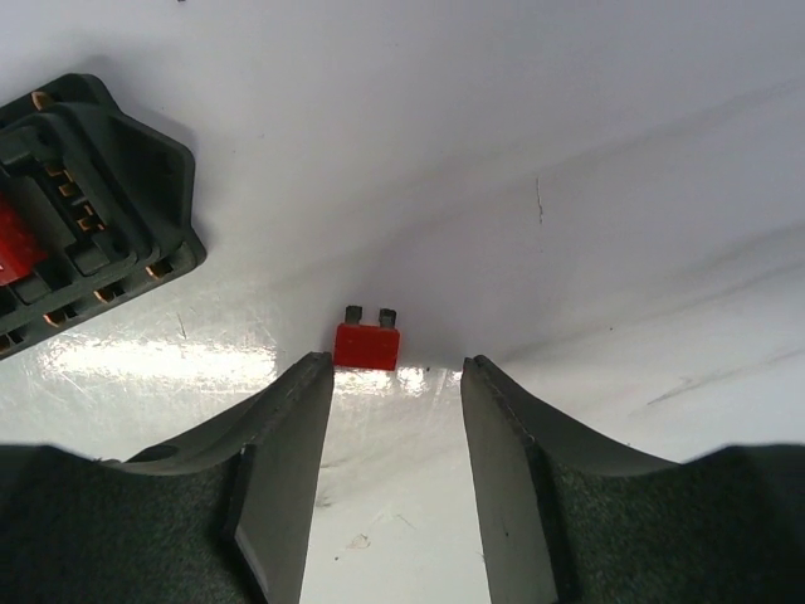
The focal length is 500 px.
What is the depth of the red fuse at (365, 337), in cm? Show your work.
Actual span ≈ 1.9 cm
Edges: (335, 335), (399, 340)
Span in the image = √((399 − 335)² + (340 − 335)²) = 64 px
Distance from the camera = focal length × actual span / span in the image = 500 × 1.9 / 64 = 14.8 cm
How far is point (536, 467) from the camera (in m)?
0.073
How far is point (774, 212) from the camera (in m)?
0.145
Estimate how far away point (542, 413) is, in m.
0.096
